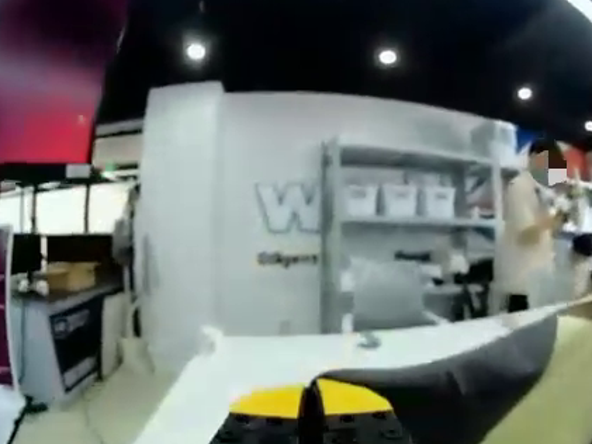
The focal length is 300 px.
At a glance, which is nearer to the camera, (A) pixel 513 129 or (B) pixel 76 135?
(B) pixel 76 135

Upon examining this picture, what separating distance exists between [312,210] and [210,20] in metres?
2.102

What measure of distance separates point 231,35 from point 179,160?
1354mm

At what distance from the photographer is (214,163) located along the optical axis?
2523 mm

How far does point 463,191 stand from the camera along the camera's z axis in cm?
289.6

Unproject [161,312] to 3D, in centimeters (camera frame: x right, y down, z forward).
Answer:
(-118.3, 76.5, 232.7)

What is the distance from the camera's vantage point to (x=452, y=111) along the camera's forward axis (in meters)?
3.032

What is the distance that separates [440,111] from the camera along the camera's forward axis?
9.785ft

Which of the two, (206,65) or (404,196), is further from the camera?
(206,65)

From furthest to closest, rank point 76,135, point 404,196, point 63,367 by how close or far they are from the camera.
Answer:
point 404,196 → point 63,367 → point 76,135

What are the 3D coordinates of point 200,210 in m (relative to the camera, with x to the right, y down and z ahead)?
(-0.812, -0.111, 2.458)

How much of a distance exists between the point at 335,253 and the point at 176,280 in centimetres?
135.0

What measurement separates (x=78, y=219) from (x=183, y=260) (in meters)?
1.870

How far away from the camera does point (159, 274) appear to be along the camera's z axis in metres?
2.351

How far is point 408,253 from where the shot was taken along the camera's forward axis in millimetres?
2806

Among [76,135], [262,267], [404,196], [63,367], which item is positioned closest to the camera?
[76,135]

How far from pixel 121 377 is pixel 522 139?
16.361 ft

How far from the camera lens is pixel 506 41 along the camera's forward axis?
206.6 cm

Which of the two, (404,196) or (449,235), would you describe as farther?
(449,235)

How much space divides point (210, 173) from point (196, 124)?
50.3 centimetres

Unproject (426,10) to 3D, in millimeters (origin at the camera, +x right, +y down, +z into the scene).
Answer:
(1158, -1973, 2031)

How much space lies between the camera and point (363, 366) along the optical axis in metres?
0.731

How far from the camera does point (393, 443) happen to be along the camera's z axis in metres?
0.060
